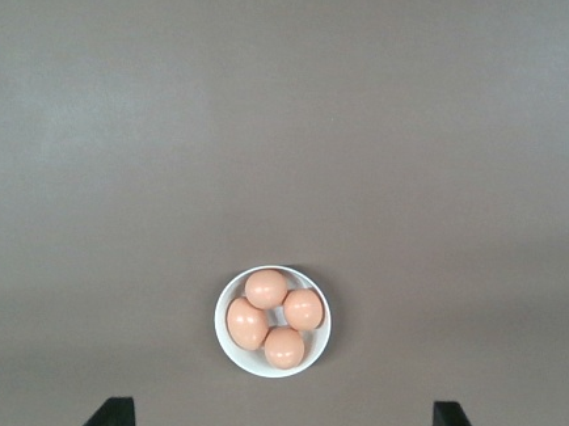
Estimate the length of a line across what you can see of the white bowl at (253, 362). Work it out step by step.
Real span ≈ 12.1 cm
Edges: (215, 321), (331, 321)
Span in the image = 331 - 215 = 116 px
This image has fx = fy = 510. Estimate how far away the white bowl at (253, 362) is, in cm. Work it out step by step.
Depth = focal length · real span / span in the image = 510 · 12.1 / 116 = 53.2 cm
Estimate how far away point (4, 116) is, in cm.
54.0
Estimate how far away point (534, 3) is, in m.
0.51
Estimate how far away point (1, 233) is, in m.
0.56
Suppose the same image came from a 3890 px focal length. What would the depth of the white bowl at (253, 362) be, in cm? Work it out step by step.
Depth = focal length · real span / span in the image = 3890 · 12.1 / 116 = 405.8 cm
